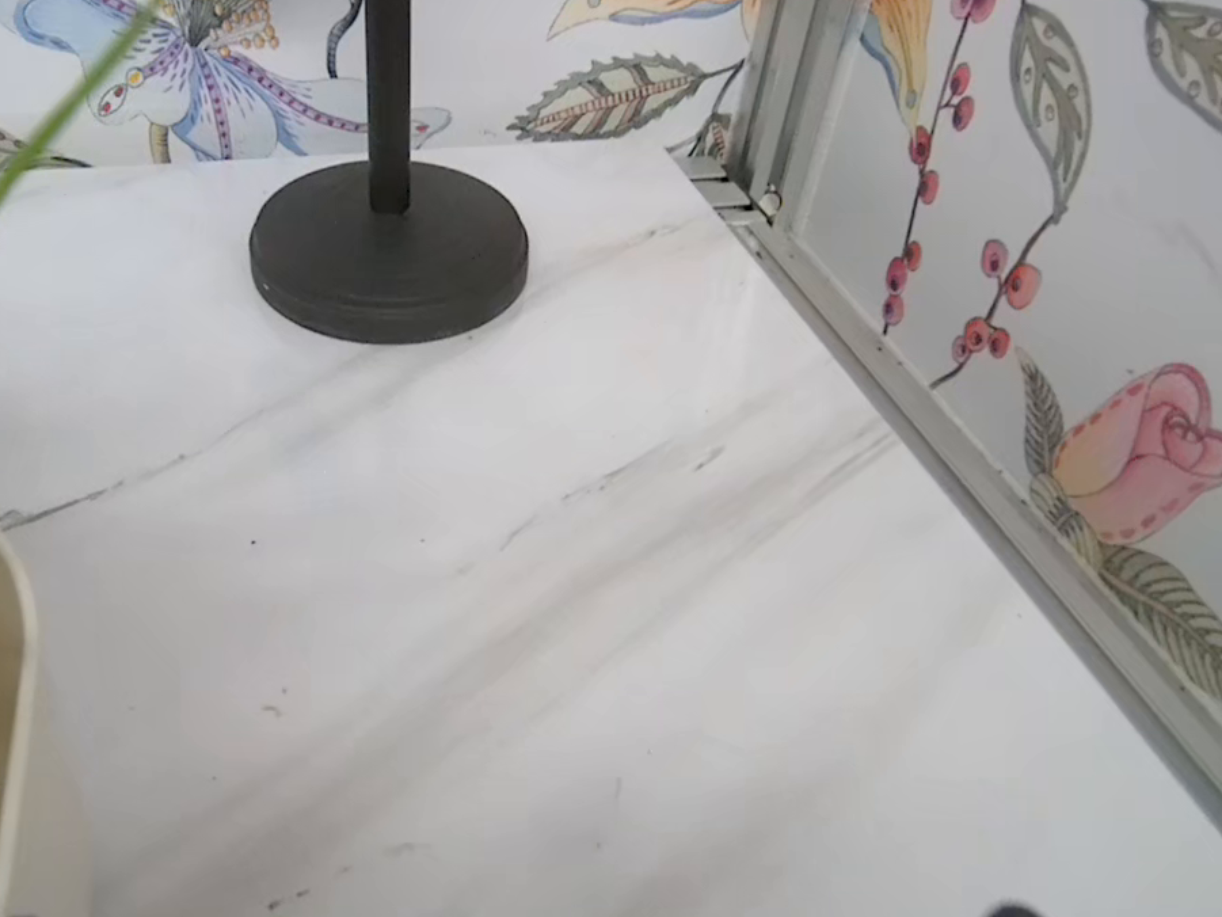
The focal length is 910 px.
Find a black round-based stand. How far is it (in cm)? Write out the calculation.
Position in the image: (369, 277)
Edges: (251, 252), (526, 252)
Apparent span = 526 - 251 = 275 px
Actual span: about 10.6 cm
Distance = focal length * actual span / apparent span = 910 * 10.6 / 275 = 35.1 cm
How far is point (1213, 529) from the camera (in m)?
0.296
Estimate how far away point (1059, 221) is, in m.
0.341
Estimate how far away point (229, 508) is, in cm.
27.3
